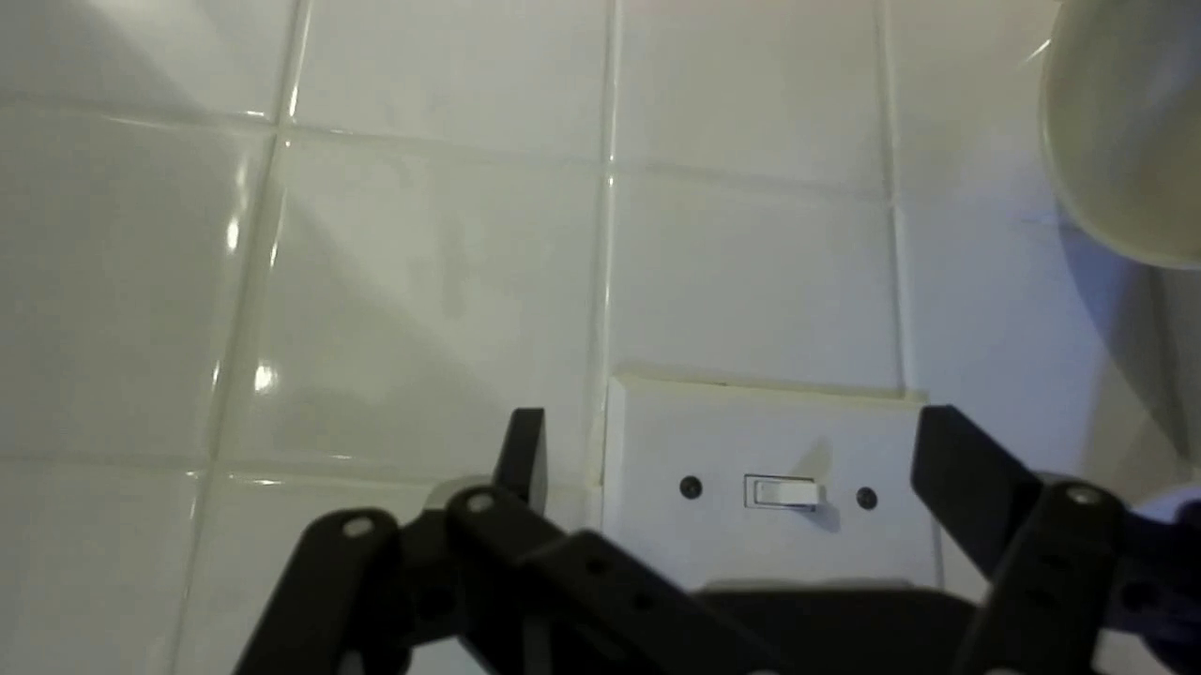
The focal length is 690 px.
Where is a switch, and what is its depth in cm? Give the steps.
Position in the image: (773, 490)
Edges: (745, 490), (821, 494)
Size in pixels = √((821 − 745)² + (494 − 490)²) = 76 px
True size ≈ 2.4 cm
Depth = focal length × true size / size in pixels = 690 × 2.4 / 76 = 21.8 cm
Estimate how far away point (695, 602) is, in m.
0.08
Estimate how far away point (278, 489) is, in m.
0.21
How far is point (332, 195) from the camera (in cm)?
23.1
